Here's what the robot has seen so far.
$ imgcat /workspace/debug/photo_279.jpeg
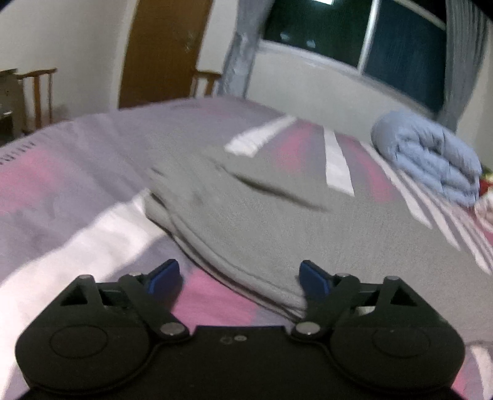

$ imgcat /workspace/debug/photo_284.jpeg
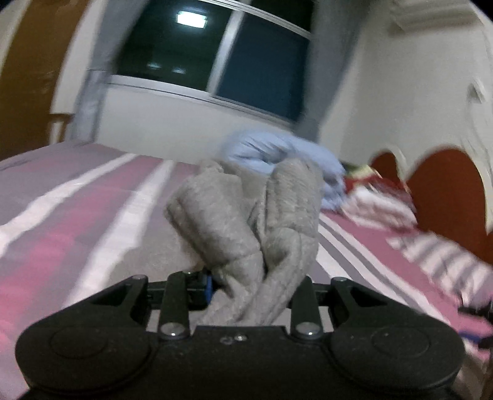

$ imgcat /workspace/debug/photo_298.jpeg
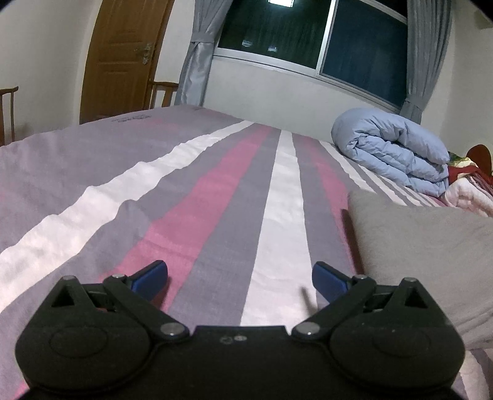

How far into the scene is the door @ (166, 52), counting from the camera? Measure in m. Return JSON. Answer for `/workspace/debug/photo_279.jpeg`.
{"answer_m": 1.5}
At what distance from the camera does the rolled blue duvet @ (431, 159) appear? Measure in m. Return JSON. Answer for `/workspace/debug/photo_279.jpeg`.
{"answer_m": 0.7}
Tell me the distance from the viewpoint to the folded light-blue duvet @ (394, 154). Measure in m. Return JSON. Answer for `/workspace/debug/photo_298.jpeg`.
{"answer_m": 0.7}
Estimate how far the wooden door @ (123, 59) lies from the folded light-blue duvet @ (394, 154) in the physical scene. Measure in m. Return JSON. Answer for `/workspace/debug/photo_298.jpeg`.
{"answer_m": 2.0}
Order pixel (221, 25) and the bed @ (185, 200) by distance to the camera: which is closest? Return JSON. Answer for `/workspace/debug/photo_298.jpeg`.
{"answer": "bed @ (185, 200)"}
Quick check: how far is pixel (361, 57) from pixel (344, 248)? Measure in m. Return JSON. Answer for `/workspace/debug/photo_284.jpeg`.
{"answer_m": 2.1}
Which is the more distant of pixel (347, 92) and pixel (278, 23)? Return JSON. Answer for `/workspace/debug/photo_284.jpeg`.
{"answer": "pixel (347, 92)"}
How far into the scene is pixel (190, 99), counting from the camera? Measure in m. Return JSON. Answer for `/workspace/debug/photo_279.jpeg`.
{"answer_m": 0.8}
